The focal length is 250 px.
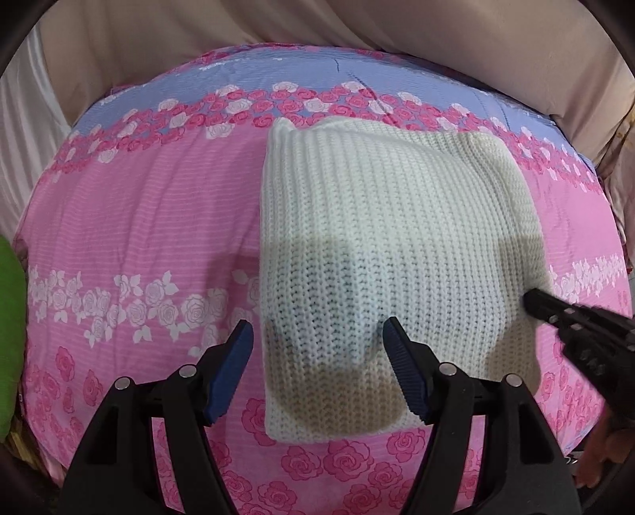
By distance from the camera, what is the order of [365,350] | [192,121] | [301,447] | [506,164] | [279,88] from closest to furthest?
[365,350]
[301,447]
[506,164]
[192,121]
[279,88]

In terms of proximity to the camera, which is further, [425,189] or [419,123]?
[419,123]

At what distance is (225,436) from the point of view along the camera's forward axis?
5.35 inches

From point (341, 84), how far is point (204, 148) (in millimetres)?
229

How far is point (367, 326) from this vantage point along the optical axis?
0.12 meters

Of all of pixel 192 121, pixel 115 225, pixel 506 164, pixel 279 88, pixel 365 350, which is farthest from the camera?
pixel 279 88

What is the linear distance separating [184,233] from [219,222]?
1.36 inches

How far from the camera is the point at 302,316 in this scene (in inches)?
4.74

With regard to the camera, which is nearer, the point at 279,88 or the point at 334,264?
the point at 334,264

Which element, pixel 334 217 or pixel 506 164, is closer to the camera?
pixel 334 217

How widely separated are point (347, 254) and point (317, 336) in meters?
0.04

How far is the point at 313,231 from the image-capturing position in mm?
132

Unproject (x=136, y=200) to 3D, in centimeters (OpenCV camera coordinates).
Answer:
(-19.5, -6.1, 20.5)

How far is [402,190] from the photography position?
0.475 ft

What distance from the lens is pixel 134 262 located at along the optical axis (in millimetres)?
179

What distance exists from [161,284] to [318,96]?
0.991 ft

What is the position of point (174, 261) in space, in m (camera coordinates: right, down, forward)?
(-0.123, 0.003, 0.184)

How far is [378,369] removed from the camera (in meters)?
0.11

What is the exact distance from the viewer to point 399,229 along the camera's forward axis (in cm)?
13.5

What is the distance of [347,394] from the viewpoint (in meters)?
0.11

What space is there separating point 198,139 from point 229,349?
0.26m

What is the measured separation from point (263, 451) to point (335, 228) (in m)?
0.17

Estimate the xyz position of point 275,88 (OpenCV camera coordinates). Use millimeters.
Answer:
(-61, -249, 293)
